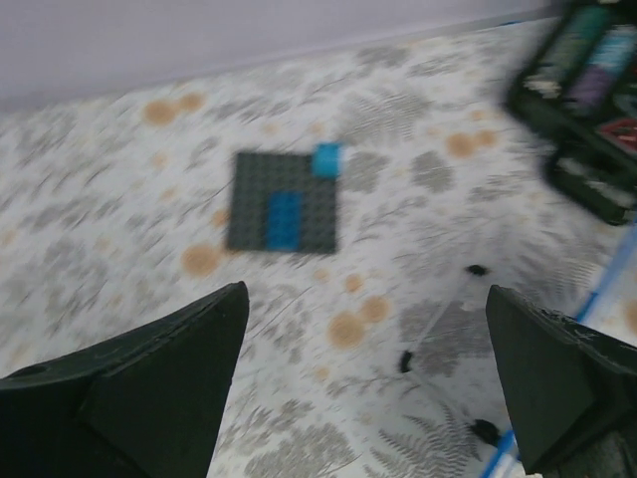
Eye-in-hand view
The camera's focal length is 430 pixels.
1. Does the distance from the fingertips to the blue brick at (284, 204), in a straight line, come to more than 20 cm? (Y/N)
Y
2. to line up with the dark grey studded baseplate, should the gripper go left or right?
Left
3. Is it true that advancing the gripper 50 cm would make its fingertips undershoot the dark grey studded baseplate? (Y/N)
N
